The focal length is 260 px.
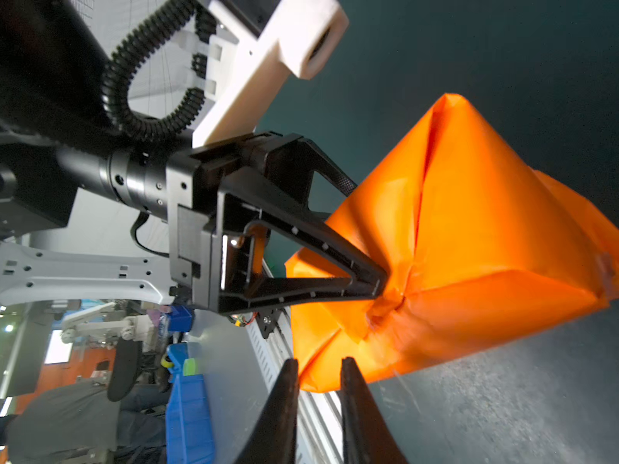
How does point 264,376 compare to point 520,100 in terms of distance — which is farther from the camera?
point 264,376

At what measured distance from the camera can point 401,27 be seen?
0.311m

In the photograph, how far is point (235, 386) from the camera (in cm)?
49.9

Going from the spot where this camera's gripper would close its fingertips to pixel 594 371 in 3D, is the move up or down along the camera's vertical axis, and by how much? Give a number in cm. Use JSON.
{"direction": "down", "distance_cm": 2.7}

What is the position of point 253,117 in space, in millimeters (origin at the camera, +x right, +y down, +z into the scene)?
(-30, -59, 142)

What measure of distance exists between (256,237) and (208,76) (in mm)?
79

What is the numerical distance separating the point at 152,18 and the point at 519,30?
0.269 meters

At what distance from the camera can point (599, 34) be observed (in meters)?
0.172

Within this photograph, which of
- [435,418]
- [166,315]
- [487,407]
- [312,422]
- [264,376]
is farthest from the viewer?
[166,315]

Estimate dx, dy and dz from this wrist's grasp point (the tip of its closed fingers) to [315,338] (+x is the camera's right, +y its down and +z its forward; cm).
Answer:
(0.3, 0.6, 4.8)

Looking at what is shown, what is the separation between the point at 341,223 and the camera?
142 millimetres

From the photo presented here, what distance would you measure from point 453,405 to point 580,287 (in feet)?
0.574

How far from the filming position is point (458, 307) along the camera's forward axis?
9.9cm

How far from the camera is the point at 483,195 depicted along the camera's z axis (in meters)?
0.095

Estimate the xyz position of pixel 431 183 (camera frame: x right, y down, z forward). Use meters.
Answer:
(0.053, -0.020, 0.112)

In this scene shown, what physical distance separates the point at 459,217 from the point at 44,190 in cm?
22.9

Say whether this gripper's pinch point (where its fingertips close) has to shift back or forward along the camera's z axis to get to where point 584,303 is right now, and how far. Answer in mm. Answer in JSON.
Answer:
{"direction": "back", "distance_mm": 19}

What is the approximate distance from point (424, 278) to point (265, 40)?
117 mm

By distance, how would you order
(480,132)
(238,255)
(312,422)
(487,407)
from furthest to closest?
(312,422), (487,407), (238,255), (480,132)

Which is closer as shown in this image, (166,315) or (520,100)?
(520,100)

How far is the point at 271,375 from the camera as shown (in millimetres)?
410

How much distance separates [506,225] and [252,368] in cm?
46.6

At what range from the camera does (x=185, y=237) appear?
124 mm

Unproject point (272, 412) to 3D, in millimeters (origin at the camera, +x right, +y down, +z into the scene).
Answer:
(-10, 46, 72)

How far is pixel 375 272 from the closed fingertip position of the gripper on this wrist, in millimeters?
51

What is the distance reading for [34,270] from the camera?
0.306 metres

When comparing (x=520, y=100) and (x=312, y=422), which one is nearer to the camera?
(x=520, y=100)
